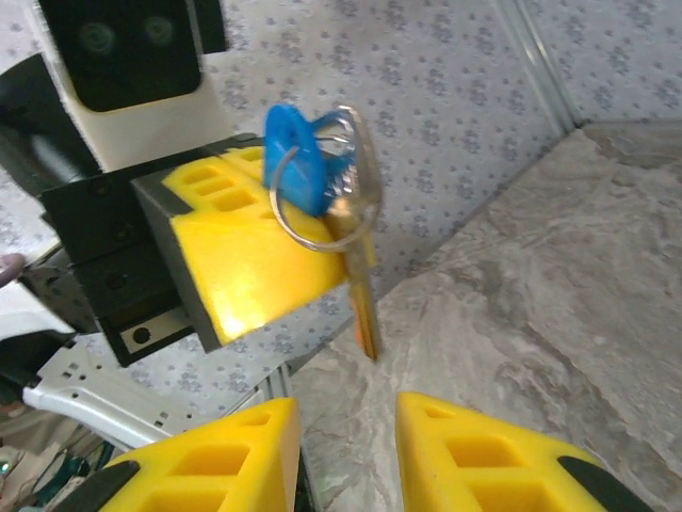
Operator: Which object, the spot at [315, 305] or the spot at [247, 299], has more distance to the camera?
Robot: spot at [315, 305]
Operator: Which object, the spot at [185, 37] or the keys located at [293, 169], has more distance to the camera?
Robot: spot at [185, 37]
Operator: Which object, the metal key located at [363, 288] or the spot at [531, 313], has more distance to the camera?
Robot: spot at [531, 313]
